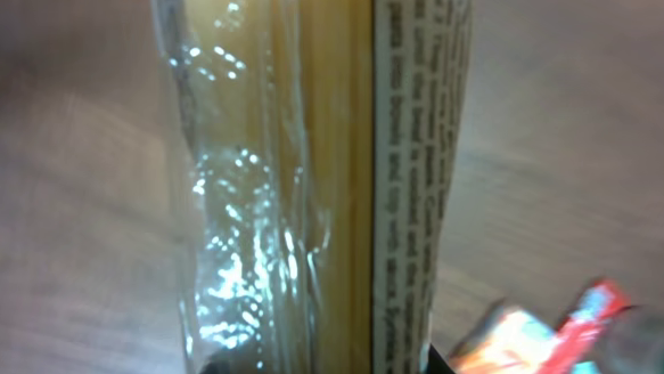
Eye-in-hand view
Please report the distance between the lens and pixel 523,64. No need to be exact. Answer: Pixel 523,64 sits about 34 centimetres away.
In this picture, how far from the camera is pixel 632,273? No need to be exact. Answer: The depth is 34 centimetres.
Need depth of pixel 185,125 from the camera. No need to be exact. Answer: Depth: 34 centimetres.
